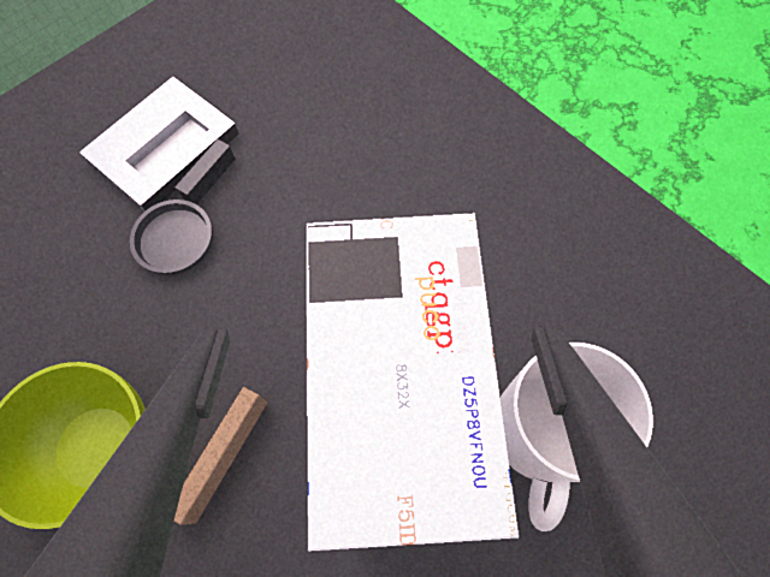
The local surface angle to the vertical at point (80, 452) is 90 deg.
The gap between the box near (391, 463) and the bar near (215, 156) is 19.5 cm.
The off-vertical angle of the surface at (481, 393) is 90 deg.
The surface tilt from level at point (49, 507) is 59 deg.
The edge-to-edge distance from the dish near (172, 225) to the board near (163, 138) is 0.5 cm.
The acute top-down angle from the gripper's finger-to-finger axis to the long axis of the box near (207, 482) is 62 deg.
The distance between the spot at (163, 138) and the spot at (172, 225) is 9.5 cm.
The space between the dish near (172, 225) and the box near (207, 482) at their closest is 12.5 cm.
